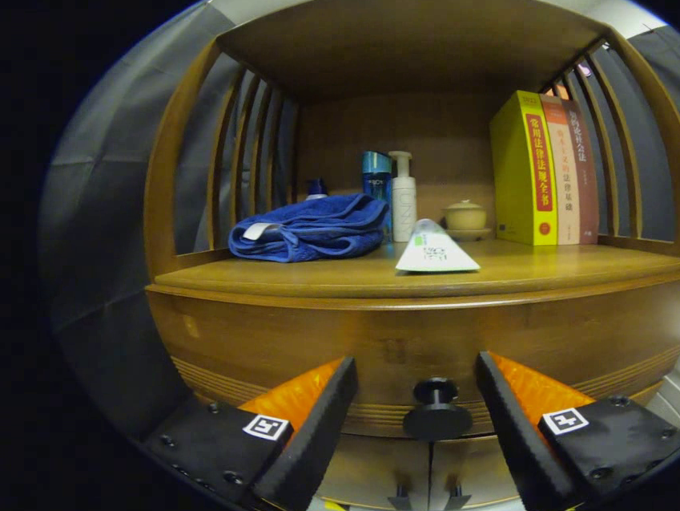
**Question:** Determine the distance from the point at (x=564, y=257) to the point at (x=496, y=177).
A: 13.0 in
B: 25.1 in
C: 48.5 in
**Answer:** A

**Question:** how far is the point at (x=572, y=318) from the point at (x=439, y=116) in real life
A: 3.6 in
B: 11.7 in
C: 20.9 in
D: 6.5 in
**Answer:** C

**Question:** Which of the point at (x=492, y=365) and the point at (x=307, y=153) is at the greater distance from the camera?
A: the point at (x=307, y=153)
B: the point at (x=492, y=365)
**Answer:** A

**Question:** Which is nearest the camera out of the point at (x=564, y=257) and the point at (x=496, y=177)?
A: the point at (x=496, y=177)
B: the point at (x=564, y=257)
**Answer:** B

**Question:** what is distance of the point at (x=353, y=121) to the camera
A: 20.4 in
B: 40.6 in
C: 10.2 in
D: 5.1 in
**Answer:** A

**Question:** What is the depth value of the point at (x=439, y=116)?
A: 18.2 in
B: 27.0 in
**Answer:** A

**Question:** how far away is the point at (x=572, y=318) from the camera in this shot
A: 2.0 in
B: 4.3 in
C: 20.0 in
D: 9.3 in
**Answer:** B

